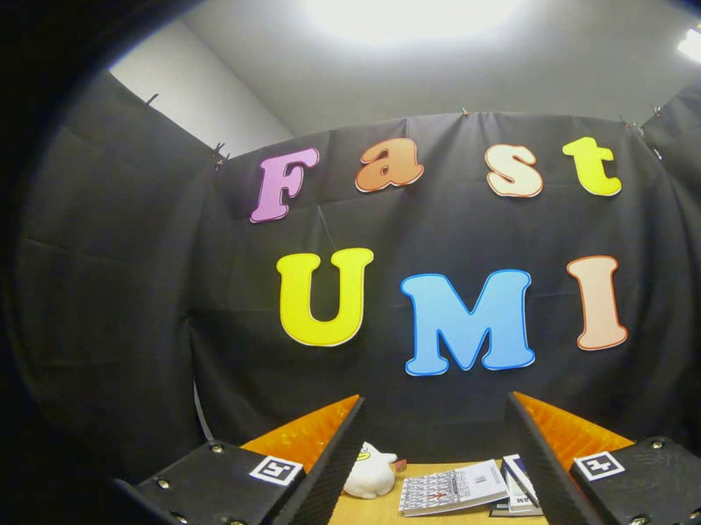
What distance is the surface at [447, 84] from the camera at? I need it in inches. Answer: 72.8 in, roughly.
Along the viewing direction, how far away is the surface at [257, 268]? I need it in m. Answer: About 0.985 m from the camera.
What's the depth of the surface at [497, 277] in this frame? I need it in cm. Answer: About 68.8 cm from the camera.
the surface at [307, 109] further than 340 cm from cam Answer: No.
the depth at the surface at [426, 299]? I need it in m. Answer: About 0.742 m.
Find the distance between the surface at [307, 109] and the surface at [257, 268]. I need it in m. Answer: It comes to 2.286 m.
